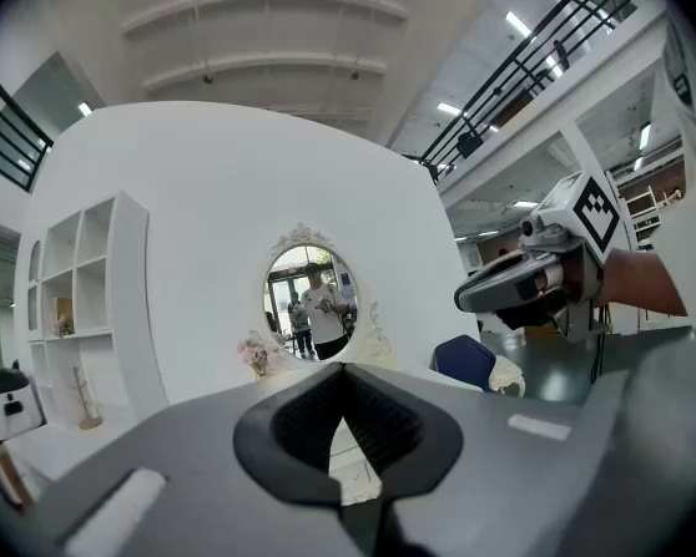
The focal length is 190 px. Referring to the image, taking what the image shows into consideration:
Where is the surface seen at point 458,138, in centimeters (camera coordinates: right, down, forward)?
(218.8, -271.9, 287.9)

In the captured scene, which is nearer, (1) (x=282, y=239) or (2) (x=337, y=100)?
(1) (x=282, y=239)

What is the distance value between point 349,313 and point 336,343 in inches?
6.43

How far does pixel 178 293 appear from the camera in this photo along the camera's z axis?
70.3 cm

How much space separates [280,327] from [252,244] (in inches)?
16.04

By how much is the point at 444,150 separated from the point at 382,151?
3.533 metres

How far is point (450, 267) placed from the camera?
1.115 m

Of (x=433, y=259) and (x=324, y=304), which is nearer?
(x=324, y=304)

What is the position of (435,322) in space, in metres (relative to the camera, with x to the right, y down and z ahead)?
(0.510, 0.254, 1.027)

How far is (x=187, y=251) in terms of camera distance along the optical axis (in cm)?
73.4

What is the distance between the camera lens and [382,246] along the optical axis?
0.983 m

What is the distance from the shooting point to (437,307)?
104.1cm

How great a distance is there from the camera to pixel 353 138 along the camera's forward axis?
1.075m

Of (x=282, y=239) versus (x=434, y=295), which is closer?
(x=282, y=239)

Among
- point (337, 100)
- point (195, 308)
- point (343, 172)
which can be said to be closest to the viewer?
point (195, 308)

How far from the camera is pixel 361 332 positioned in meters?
0.881

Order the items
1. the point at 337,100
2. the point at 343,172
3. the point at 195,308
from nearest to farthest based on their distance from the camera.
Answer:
the point at 195,308, the point at 343,172, the point at 337,100

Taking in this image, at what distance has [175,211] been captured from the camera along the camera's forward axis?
735 mm

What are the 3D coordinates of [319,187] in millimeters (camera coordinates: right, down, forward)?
(-147, -488, 936)

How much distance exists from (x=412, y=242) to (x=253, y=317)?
917mm

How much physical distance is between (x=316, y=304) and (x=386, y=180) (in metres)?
0.852

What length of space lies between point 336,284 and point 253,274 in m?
0.397

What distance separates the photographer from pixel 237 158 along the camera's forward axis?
84.3 cm
